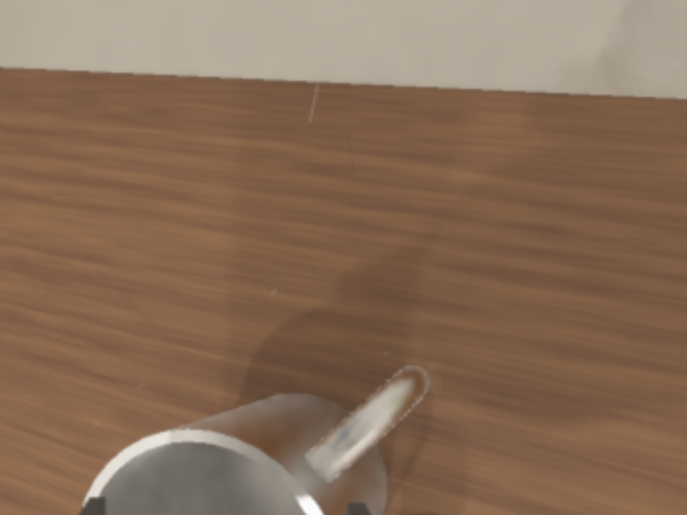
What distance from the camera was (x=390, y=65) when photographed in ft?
3.807

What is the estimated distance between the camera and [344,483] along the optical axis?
15.1 cm

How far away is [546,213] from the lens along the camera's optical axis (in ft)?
0.754

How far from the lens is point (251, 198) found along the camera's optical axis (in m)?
0.250

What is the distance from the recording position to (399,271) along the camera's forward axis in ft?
0.770

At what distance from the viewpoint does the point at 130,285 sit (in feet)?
0.831

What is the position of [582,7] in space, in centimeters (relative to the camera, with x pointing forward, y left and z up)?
(112.0, -38.6, 41.4)

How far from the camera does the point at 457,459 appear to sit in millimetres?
220

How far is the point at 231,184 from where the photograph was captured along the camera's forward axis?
0.252m

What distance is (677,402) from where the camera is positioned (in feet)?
0.699
